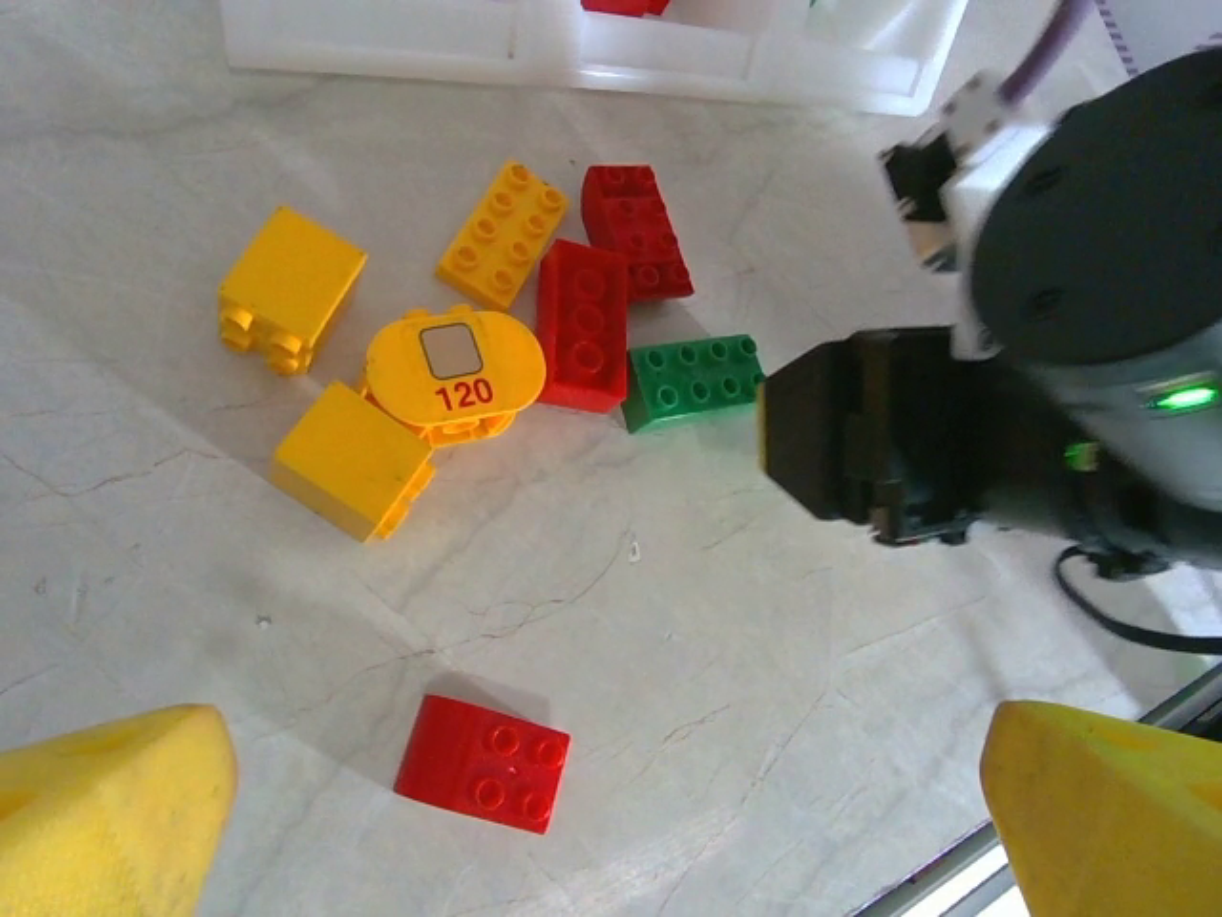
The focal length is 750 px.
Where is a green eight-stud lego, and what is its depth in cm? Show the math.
Position in the image: (694, 377)
Edge pixels: (681, 343), (698, 417)
Size in the image = √((698 − 681)² + (417 − 343)²) = 76 px
True size ≈ 3.2 cm
Distance = focal length × true size / size in the image = 750 × 3.2 / 76 = 31.6 cm
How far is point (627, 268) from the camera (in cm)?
31.2
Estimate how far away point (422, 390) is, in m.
0.246
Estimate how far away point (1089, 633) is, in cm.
40.4
